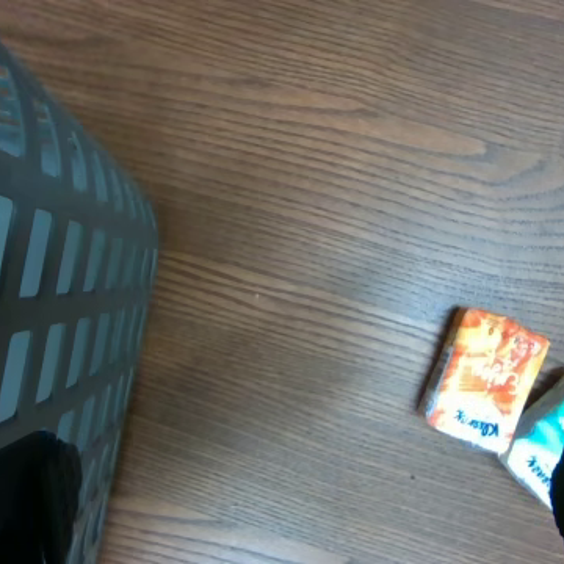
### For a 8 cm opening, is the orange pack narrow enough? Return a boolean.
true

### Depth of the orange pack from the viewer?
The orange pack sits 30.3 cm from the camera.

